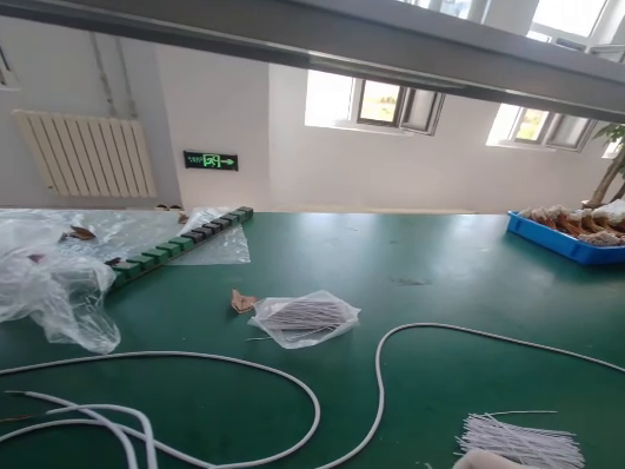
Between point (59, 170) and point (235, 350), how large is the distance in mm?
2879

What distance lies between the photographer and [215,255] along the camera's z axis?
79.7cm

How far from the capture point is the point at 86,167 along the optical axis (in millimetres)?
2847

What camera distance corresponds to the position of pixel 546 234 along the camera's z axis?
102.6 centimetres

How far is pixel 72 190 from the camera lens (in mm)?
2958

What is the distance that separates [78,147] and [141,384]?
2826mm

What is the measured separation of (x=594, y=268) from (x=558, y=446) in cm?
85.1

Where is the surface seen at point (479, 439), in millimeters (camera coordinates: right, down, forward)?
(177, 290, 329)

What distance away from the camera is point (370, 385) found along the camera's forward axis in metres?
0.429

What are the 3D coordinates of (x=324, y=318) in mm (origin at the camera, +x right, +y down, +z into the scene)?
(16, 153, 497)

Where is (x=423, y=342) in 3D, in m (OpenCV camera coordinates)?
(0.164, 0.210, 0.505)

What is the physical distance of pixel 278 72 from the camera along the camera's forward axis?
8.585 feet

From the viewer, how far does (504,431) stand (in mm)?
335

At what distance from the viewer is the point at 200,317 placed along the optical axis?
0.596 metres

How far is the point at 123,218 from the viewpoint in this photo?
1.001 metres

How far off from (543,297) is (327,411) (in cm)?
60.6

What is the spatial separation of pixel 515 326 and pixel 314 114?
274.5 centimetres
